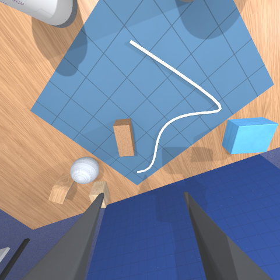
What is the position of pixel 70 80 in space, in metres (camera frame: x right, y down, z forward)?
(-0.117, -0.102, 0.234)

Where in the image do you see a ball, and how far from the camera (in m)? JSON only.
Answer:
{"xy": [84, 170], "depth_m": 0.265}

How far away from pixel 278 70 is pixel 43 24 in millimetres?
376

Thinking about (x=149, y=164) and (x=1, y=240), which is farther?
(x=1, y=240)

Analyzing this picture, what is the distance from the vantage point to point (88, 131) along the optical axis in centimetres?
27.9

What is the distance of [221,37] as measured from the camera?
0.200 metres

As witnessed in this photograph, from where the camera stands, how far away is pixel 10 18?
0.647ft

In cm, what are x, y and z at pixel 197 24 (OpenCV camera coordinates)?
(8.4, -16.8, 19.3)

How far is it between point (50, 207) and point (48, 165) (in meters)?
0.163

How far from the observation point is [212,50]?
0.208m

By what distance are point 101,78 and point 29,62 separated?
4.53 inches

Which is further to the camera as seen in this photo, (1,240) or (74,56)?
(1,240)

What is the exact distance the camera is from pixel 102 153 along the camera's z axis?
0.305m

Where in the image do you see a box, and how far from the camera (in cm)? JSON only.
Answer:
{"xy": [124, 137], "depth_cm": 24.5}

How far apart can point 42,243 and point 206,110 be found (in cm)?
269.2

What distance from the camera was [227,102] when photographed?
0.246 meters

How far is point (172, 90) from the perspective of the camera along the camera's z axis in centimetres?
23.7

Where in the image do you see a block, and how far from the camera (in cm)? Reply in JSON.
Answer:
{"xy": [98, 189], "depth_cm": 32.2}

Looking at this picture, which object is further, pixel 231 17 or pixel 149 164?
pixel 149 164

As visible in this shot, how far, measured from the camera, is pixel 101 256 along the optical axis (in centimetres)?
60.9
